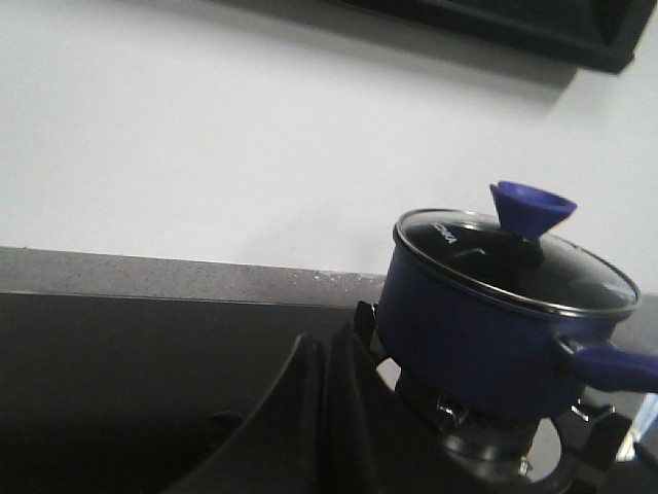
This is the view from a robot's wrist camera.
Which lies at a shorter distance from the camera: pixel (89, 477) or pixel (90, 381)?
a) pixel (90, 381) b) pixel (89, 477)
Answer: b)
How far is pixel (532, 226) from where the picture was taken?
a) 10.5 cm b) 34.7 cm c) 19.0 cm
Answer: b)
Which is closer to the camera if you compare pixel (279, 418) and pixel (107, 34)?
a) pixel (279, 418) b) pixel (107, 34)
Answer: a)
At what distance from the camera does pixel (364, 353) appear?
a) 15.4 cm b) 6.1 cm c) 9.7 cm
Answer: c)
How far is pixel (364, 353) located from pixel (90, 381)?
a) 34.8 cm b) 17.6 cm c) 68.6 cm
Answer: a)
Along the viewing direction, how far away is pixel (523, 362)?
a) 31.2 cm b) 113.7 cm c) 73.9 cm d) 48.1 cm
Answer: a)
